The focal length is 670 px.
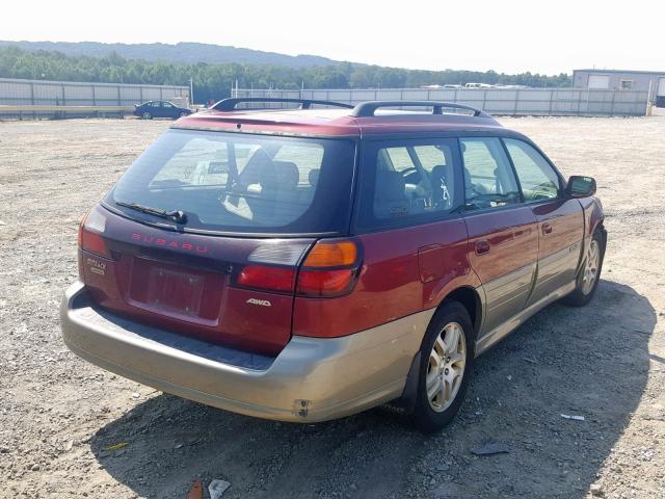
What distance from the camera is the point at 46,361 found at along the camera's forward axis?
4.78 metres

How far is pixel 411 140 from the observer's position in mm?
3936

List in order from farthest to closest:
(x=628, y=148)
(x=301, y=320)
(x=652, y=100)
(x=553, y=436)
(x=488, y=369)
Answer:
(x=652, y=100), (x=628, y=148), (x=488, y=369), (x=553, y=436), (x=301, y=320)

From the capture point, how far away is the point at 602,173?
56.5 feet

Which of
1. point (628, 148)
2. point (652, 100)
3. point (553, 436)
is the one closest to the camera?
point (553, 436)

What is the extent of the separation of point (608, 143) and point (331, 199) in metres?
27.4

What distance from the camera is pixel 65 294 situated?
3.88 m

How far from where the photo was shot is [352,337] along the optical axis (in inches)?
124

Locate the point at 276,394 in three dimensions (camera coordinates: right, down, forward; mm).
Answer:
(-255, 665, 3057)

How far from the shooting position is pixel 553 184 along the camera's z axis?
5438mm

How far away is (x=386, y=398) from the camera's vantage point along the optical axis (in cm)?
347

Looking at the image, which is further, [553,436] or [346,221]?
[553,436]

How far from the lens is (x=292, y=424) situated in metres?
4.01

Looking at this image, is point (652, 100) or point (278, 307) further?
point (652, 100)

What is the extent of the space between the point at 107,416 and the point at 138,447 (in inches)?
17.6

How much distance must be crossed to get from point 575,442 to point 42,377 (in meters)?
3.46

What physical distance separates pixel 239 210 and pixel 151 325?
0.78 m

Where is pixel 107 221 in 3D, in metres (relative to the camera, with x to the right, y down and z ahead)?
(-1.25, -0.15, 3.71)

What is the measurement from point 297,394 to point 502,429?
159 centimetres

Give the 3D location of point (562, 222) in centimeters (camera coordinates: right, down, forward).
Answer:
(185, -21, 536)

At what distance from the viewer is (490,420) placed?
414 centimetres

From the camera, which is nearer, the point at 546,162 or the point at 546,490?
the point at 546,490

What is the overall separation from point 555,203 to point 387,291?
8.44 ft
